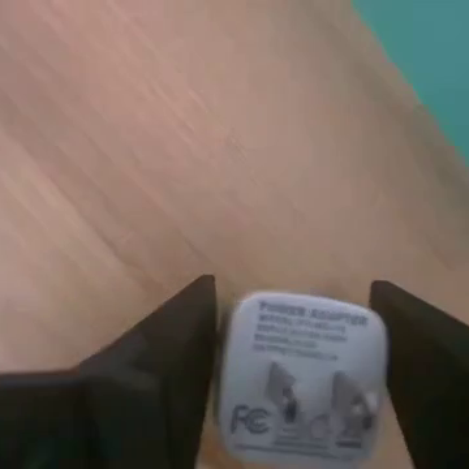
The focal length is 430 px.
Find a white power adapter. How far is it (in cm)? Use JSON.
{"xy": [306, 351], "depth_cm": 7.7}
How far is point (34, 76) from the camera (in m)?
0.12
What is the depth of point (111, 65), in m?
0.12
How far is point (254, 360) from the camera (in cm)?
7.6
